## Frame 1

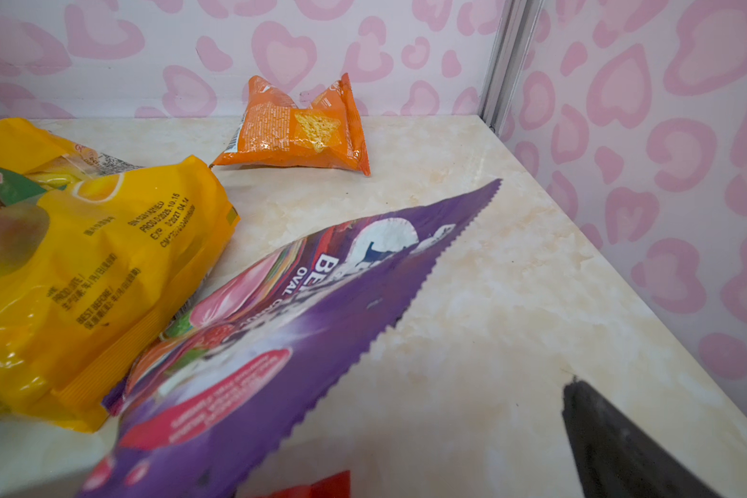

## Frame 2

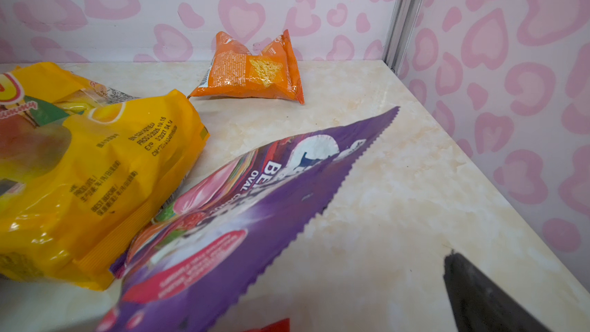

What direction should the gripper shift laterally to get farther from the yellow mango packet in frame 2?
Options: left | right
right
